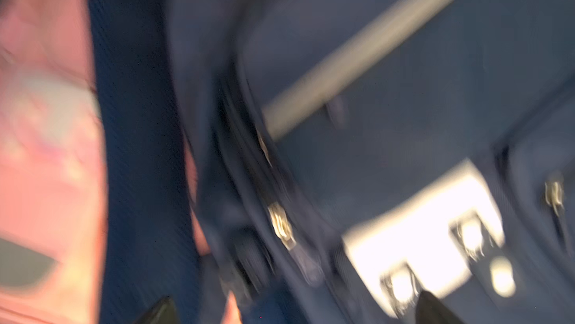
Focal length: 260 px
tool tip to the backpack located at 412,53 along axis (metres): 0.111
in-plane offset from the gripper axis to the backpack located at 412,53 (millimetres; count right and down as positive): 75, -54
